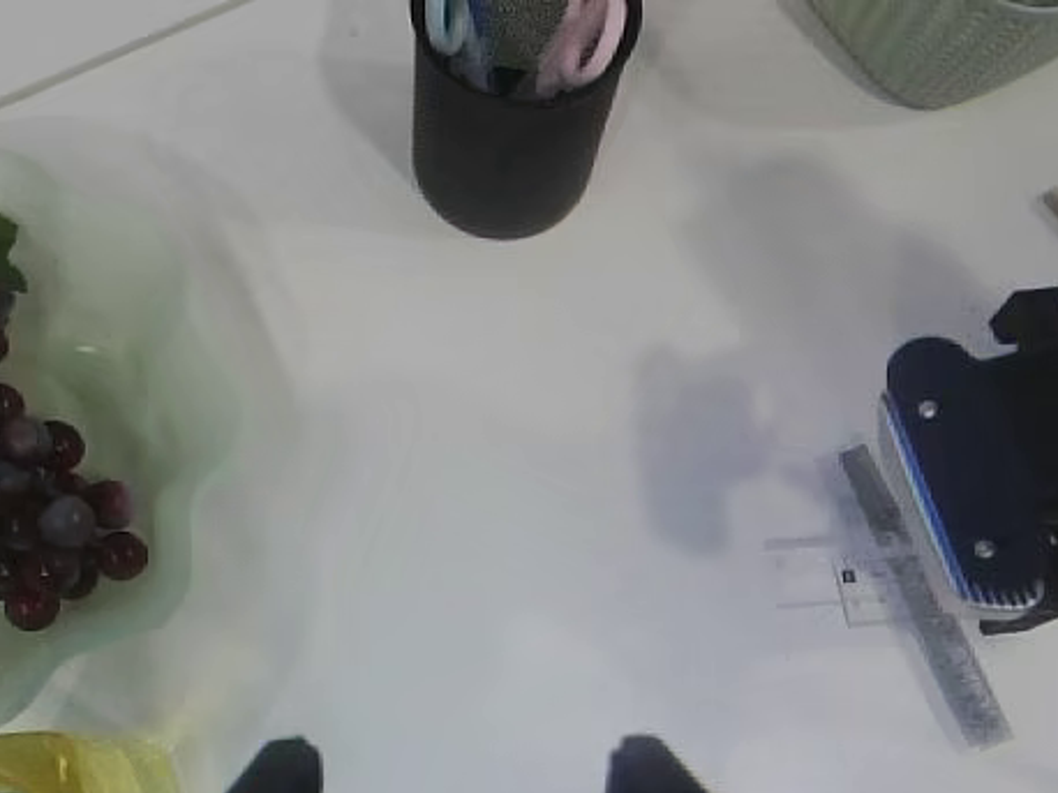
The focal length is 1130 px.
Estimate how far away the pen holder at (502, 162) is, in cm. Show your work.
Actual size ≈ 7.6 cm
Edge pixels: (414, 120), (606, 120)
Size in the image = 606 - 414 = 192 px
Distance from the camera = focal length * actual size / size in the image = 1130 * 7.6 / 192 = 44.7 cm
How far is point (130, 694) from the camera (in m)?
0.45
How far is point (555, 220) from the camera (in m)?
0.50
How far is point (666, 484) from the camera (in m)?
0.48
